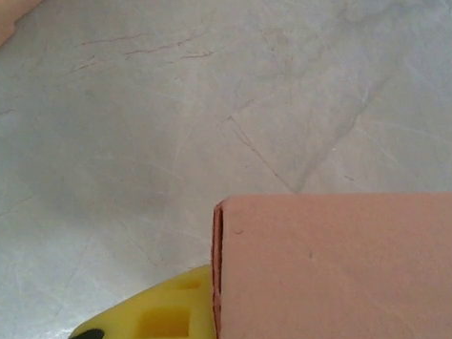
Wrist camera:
1. Right or left: which way to slide the gripper toward the paper box seen at 353,284?
right
